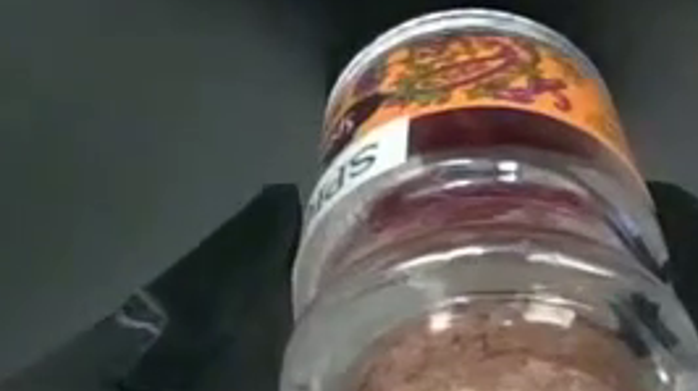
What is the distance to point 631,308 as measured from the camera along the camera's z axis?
74 millimetres

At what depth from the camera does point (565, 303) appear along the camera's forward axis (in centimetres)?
7.3

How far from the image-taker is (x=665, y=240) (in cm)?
9.0

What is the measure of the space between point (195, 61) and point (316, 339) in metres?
0.072

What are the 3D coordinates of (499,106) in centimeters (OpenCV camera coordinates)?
(1.6, -0.9, 8.7)

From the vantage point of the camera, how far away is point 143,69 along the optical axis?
14.0 cm

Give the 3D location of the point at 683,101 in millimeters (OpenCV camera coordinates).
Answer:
(52, -15, 128)

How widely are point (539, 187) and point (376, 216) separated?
0.051 ft

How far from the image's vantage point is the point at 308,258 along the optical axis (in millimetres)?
86

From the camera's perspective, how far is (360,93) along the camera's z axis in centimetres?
9.8

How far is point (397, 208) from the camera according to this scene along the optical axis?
0.261 feet

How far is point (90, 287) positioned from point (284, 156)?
0.054m

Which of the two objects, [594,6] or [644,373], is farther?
[594,6]

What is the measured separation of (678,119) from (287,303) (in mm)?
75

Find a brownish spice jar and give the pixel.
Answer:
(486, 379)

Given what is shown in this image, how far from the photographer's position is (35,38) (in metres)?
0.139
